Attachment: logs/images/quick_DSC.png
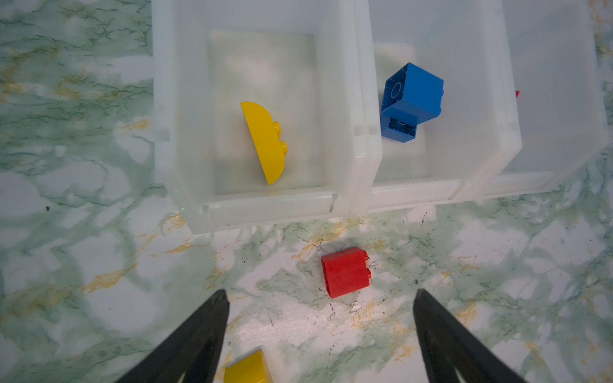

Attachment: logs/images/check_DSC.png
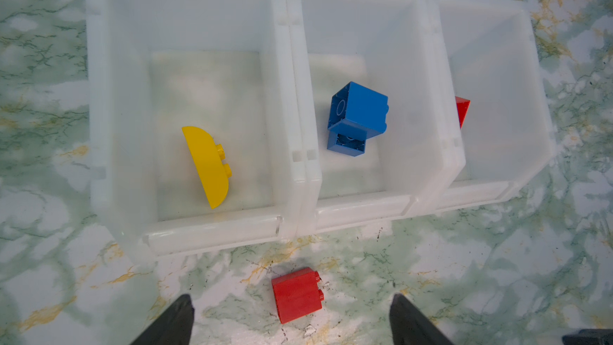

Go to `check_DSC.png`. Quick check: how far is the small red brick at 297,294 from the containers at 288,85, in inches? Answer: 6.4
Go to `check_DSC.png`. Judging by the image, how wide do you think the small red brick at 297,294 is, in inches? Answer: 1.6
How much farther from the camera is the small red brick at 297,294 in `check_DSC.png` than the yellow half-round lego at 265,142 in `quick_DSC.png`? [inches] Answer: 1.5
